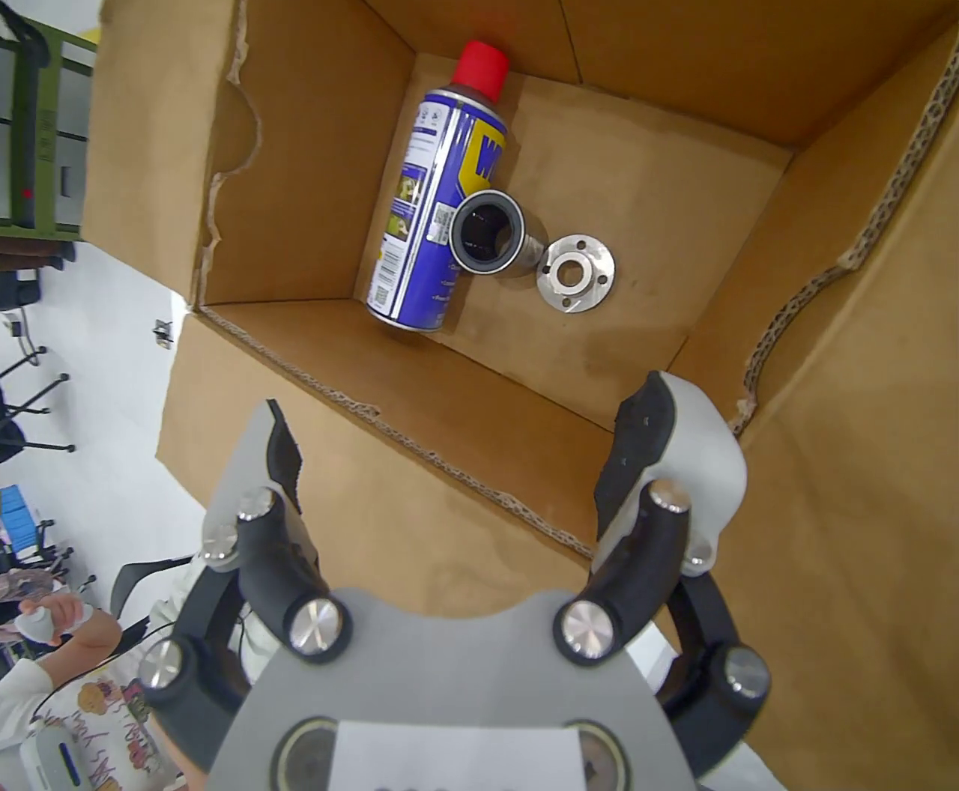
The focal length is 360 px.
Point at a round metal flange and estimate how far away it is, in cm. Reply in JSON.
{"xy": [575, 272], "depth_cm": 27.2}
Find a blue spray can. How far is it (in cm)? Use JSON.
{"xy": [433, 218], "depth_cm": 24.7}
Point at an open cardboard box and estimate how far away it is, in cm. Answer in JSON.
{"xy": [673, 89], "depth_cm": 20.3}
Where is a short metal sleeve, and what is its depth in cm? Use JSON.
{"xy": [490, 237], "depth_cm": 25.6}
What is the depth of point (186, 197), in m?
0.216
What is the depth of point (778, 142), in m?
0.200
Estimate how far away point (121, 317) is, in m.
1.736
